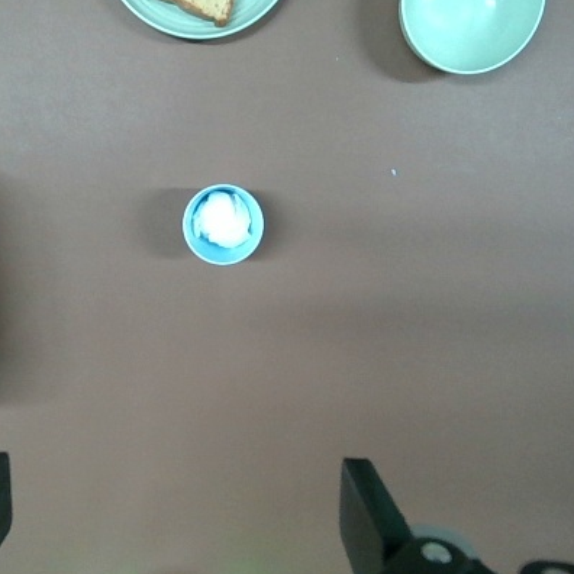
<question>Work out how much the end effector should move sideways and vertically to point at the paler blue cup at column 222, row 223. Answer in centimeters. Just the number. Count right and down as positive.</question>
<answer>(2.1, -7.9)</answer>
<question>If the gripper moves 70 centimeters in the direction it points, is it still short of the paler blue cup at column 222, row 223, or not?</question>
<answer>nope</answer>
